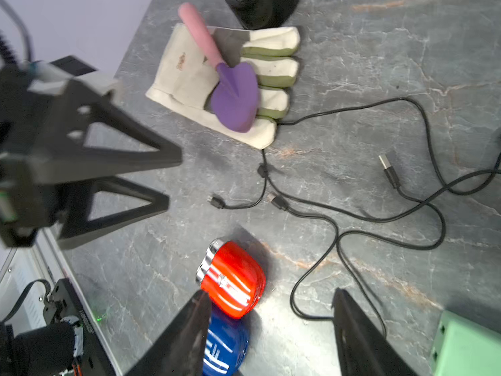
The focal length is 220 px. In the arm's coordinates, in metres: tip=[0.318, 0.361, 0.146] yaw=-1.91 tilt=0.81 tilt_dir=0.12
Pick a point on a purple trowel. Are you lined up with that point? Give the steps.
Purple trowel: pixel (234, 94)
Where the gripper would land if lowered straight down: (329, 268)
Offset right in the picture ≈ -0.101 m
Offset up in the picture ≈ 0.187 m
Picture right, in the arm's axes = (cos(yaw), sin(yaw)) = (cos(-1.91), sin(-1.91)) = (-0.333, -0.943)
Picture up, in the arm's axes = (-sin(yaw), cos(yaw)) = (0.943, -0.333)
Move = offset right * picture right + offset up * picture up = -0.101 * (-0.333, -0.943) + 0.187 * (0.943, -0.333) = (0.210, 0.033) m
New position = tip + move = (0.318, 0.361) + (0.210, 0.033) = (0.528, 0.394) m
Distance to move = sqrt(0.210^2 + 0.033^2) = 0.213 m
Lined up (within 0.02 m)? 0.213 >= 0.02, so no
